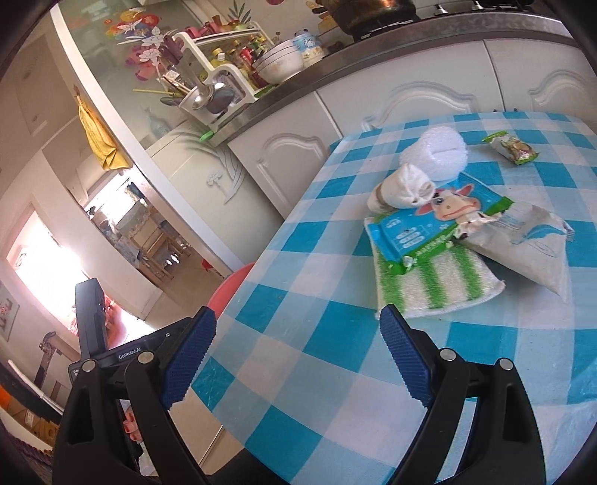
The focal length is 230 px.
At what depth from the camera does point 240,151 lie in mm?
730

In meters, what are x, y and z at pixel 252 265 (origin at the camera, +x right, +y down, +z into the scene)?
(-0.104, 0.040, 0.499)

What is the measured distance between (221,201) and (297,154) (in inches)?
14.01

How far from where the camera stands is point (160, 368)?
2.51 inches

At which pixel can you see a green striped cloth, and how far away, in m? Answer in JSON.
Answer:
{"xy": [433, 283], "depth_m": 0.141}

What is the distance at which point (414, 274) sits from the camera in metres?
0.15

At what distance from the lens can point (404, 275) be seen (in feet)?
0.52

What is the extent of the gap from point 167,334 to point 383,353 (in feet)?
0.66

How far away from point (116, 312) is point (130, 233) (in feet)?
6.77

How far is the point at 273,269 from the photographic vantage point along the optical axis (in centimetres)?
29.6

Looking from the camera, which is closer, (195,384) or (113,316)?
(195,384)

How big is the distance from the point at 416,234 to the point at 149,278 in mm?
2857

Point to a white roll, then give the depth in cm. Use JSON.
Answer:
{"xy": [436, 150], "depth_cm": 20.4}

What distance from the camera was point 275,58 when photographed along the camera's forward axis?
42.2 centimetres

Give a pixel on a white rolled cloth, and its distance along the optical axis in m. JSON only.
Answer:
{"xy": [403, 186], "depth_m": 0.167}

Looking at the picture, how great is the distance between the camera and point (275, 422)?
147mm

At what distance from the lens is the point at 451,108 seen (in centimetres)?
33.2

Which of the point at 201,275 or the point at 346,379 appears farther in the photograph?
the point at 201,275

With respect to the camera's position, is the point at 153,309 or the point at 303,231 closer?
the point at 303,231

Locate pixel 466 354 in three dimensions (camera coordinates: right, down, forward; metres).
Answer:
(0.113, 0.073, 0.113)

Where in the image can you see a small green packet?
(511, 146)

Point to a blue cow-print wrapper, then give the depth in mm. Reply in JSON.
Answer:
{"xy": [428, 227], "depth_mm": 158}

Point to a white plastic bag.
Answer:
[529,243]
